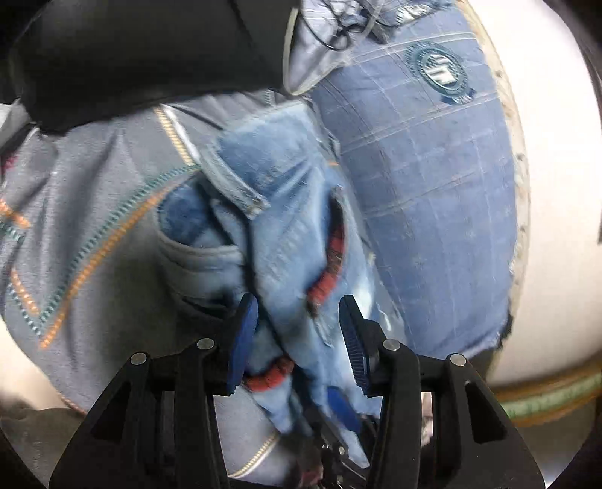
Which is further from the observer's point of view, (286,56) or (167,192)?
(286,56)

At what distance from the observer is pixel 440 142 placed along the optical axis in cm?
37.3

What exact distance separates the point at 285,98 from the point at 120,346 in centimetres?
35.5

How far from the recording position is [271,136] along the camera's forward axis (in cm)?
12.9

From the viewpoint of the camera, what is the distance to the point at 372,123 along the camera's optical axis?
0.377 m

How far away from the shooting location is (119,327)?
102mm

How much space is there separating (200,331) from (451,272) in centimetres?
60.5

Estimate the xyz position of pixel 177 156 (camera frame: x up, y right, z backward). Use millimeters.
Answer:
(70, -93, -153)

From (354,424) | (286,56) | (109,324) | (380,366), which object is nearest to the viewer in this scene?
(380,366)

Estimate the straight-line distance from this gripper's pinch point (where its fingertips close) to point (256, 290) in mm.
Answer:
26

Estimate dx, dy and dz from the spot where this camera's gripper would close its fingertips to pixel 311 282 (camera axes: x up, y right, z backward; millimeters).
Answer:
(11, 9, -20)

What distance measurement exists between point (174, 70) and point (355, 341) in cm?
21.2

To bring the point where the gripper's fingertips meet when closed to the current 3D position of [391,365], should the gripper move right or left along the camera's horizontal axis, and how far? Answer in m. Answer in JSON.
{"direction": "right", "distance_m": 0.031}

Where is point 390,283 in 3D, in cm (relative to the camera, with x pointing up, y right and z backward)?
(-9.6, 23.7, -56.1)

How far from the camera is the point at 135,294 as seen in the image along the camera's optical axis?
0.116 meters

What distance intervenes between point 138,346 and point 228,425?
0.098 meters

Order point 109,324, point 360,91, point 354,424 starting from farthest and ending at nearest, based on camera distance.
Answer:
1. point 360,91
2. point 354,424
3. point 109,324

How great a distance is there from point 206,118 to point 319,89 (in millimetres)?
280

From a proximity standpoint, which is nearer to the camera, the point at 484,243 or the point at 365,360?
the point at 365,360

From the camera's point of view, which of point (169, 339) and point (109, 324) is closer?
point (109, 324)

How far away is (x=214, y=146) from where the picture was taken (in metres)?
0.114

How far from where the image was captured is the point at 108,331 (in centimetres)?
9.6

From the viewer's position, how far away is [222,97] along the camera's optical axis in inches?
7.86

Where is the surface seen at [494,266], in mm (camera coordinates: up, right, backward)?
(-59, 575, -500)

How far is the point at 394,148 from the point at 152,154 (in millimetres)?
410

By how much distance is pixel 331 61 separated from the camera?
11.46 inches

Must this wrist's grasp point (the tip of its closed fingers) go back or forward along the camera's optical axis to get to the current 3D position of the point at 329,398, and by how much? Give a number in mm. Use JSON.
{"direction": "forward", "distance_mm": 53}
